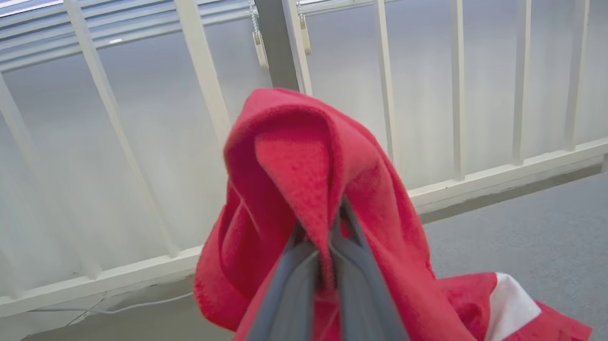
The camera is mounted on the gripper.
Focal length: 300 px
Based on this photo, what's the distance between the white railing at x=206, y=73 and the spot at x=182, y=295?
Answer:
65.2 cm
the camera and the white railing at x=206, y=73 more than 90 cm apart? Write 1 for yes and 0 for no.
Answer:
0
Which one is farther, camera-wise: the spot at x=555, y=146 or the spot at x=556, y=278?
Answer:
The spot at x=555, y=146
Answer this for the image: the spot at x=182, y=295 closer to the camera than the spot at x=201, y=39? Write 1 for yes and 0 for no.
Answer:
0
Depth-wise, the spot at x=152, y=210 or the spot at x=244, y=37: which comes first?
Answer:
The spot at x=152, y=210
